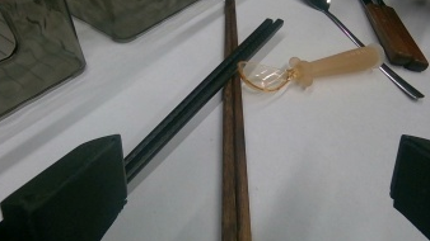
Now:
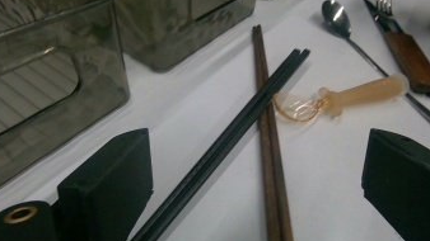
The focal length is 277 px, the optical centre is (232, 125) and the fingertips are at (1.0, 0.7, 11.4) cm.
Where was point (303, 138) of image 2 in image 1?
[270, 108]
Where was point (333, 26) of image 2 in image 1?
out of view
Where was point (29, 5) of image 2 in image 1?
out of view
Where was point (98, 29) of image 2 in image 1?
out of view
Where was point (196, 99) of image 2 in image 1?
[159, 69]
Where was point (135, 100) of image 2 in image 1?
[92, 70]
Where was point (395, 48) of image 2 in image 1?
[374, 20]
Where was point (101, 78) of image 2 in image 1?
[47, 42]
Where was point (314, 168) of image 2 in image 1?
[280, 138]
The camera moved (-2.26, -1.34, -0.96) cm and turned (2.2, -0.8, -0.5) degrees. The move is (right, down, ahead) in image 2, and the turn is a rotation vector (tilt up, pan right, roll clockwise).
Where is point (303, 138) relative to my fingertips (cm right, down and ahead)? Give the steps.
Same point in image 1: (270, 108)
Lens distortion: small
Corrected for the turn = (270, 108) rotated by (-2.2, 0.8, 0.5) degrees = (274, 119)
Disparity in x = 274 - 303 = -29 px
Pixels from centre = 274 - 232 = 42 px
Depth = (focal length * move right - pixels from centre * move ahead) / disparity = (277 * (-2.26) - 42 * (-0.96)) / (-29) = (-626.02 - (-40.32)) / (-29) = -585.7 / (-29) = 20.2 cm
Right of the camera = (x - centre x) * depth / focal length = (303 - 232) * 20.2 / 277 = 5.2 cm
Down from the camera = (y - centre y) * depth / focal length = (138 - 125) * 20.2 / 277 = 0.9 cm
From the fingertips = (right, down, depth) - fingertips = (5.2, 0.9, 20.2) - (1.0, 0.7, 11.4) = (4.2, 0.2, 8.8) cm
If I closed now, would that point be between the fingertips? no
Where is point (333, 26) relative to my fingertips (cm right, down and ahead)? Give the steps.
Same point in image 1: out of view, so can't triangulate
Depth by eye ~ 29.7 cm
Right of the camera ~ 10.9 cm
Down from the camera ~ -10.8 cm
From the fingertips = (right, down, depth) - fingertips = (10.9, -10.8, 29.7) - (1.0, 0.7, 11.4) = (9.9, -11.5, 18.3) cm
If I closed now, would that point be between the fingertips? no
